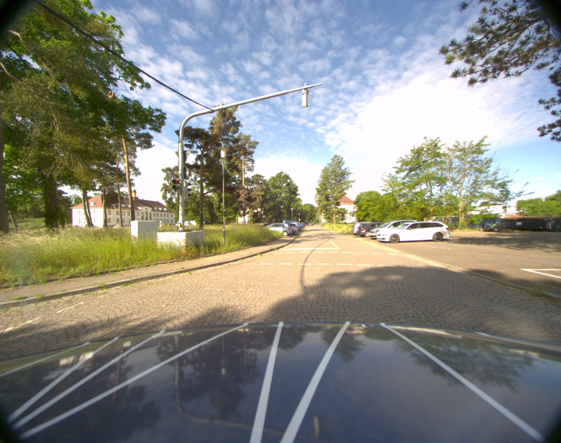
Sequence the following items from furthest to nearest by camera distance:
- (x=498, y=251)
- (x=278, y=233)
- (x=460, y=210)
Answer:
1. (x=460, y=210)
2. (x=278, y=233)
3. (x=498, y=251)

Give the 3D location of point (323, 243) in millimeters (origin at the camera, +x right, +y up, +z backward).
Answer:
(3099, -1465, -14685)

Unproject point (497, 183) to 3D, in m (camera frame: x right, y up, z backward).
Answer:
(20.95, 3.90, -19.07)

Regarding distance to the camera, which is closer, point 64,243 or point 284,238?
point 64,243

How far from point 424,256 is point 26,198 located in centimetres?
2280

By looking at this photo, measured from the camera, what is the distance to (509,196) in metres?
18.3

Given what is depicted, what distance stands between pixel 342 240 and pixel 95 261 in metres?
15.6

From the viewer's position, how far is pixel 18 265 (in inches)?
208

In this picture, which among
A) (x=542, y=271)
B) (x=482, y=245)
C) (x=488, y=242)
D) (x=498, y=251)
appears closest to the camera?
(x=542, y=271)

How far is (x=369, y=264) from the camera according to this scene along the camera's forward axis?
7.50 meters

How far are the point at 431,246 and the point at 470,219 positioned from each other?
1478 cm

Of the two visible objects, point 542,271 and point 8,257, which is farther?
point 542,271

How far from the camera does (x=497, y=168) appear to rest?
20191mm

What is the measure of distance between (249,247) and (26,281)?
26.8ft

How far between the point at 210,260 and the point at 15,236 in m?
7.53

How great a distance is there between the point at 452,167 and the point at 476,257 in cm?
1748

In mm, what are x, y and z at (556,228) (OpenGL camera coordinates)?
(31444, -535, -22527)

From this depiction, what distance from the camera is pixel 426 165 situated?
20611 millimetres

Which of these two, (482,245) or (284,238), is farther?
(284,238)

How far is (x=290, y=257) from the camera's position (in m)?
9.14

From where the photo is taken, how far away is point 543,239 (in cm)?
1308

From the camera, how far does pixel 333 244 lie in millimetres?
14173

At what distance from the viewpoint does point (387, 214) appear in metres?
22.5
